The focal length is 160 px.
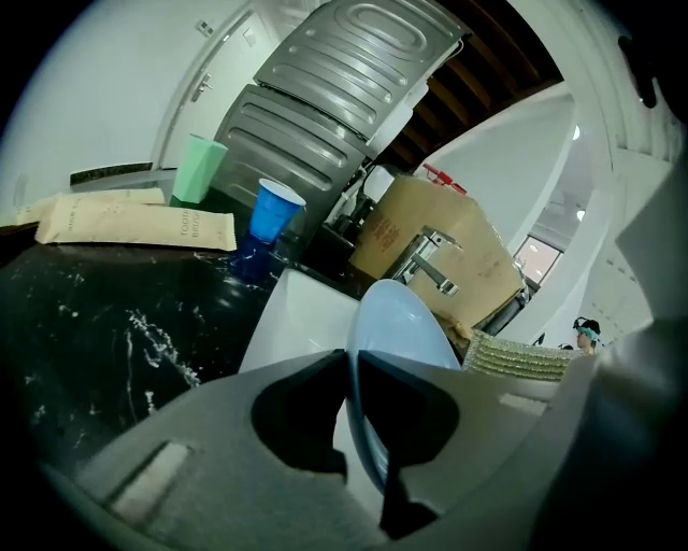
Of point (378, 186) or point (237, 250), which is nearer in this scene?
point (237, 250)

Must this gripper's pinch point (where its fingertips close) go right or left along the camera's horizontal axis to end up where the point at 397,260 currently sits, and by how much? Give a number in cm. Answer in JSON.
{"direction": "right", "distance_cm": 10.3}

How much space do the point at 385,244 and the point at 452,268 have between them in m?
0.226

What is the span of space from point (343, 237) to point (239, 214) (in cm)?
18.8

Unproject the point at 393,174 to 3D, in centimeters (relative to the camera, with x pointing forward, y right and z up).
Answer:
(104.1, 34.1, 68.8)

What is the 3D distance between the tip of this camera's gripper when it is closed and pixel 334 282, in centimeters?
16.3

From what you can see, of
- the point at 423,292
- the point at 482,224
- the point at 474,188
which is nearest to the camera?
the point at 482,224

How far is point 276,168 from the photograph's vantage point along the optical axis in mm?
462

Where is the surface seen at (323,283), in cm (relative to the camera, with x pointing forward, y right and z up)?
(26.5, -3.8, -2.1)

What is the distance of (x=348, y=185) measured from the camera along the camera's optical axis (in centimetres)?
54.2

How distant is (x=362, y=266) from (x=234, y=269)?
499mm

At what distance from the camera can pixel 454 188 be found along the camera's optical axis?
1.581 feet

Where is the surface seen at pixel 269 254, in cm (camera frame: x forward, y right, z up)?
(21.2, -10.6, 2.3)

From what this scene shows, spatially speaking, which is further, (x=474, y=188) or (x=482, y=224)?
(x=474, y=188)

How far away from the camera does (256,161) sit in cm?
44.1

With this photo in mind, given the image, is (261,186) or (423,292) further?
(423,292)

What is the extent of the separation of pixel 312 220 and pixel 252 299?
0.470 m

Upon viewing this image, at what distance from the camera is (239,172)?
449 mm

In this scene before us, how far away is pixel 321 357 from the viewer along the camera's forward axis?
93mm

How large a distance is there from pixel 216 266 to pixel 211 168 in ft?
0.527

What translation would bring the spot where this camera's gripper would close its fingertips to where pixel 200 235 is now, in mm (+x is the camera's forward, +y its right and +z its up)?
(22, -157, 90)

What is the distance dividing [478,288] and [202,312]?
64.4cm

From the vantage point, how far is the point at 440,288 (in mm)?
228

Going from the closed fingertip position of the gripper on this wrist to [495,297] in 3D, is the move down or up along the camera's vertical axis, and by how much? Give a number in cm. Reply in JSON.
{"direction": "down", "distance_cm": 4.5}

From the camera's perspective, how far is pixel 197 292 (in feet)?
0.341

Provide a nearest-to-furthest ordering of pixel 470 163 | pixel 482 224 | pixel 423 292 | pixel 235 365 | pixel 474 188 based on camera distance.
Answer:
1. pixel 235 365
2. pixel 482 224
3. pixel 423 292
4. pixel 474 188
5. pixel 470 163

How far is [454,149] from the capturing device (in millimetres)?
1334
